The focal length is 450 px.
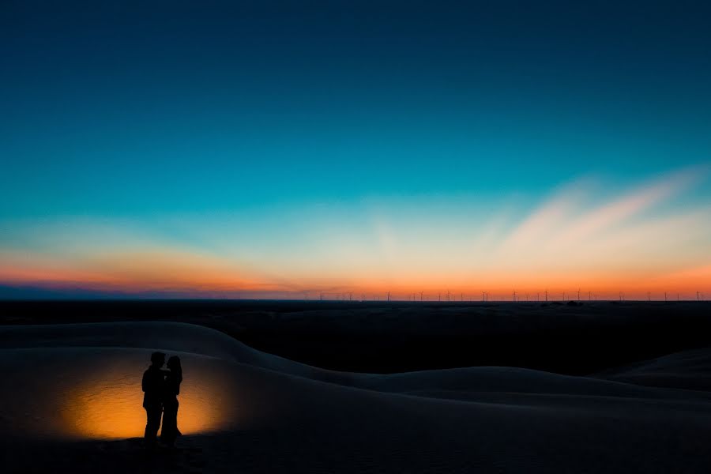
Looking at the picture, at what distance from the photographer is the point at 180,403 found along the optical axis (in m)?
12.5

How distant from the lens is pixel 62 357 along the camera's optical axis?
15.4 meters

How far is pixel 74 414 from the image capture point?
438 inches

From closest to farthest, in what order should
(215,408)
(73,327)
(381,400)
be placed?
(215,408), (381,400), (73,327)

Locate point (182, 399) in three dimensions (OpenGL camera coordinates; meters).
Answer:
(-4.90, -4.59, -12.73)

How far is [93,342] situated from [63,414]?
17937 millimetres

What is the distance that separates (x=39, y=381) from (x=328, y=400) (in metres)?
8.30

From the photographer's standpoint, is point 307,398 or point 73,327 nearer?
point 307,398

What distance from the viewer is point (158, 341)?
29094 millimetres

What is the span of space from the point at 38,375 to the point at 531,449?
1379 centimetres

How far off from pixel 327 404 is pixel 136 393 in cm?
544

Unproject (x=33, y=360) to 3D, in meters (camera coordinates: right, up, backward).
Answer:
(-10.56, -4.05, -14.77)

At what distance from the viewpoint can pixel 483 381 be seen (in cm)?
2402

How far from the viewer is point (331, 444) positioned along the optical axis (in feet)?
34.1

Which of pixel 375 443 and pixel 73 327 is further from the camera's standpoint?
pixel 73 327

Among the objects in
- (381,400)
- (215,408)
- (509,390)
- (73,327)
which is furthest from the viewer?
(73,327)

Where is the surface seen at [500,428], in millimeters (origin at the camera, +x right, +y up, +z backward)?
(3893, -5145, -12094)

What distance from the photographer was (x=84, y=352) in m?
16.1

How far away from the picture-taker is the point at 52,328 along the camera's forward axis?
31828 millimetres

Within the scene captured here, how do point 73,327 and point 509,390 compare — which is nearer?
point 509,390

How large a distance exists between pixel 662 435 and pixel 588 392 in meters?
10.3

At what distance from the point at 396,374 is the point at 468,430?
17484 mm

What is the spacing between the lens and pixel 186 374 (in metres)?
14.9
